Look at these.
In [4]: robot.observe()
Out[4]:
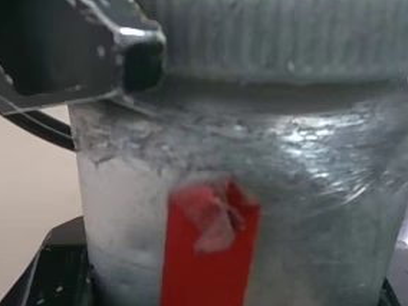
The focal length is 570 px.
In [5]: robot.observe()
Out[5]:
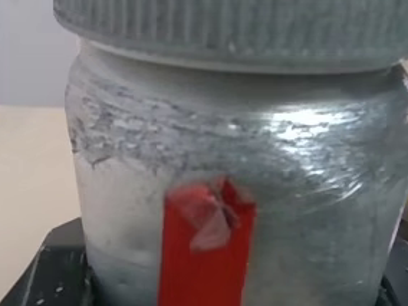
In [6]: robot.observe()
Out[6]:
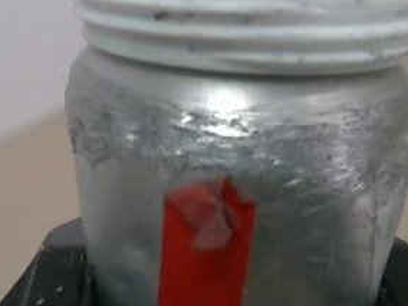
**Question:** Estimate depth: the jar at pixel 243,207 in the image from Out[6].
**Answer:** Maybe 0.058 meters.

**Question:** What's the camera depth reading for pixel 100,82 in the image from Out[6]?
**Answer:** It's roughly 0.063 meters from the lens.

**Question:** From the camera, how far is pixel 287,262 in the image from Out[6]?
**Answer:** Around 0.061 meters.

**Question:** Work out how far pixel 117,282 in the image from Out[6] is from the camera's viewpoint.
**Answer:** I'd estimate 0.066 meters.

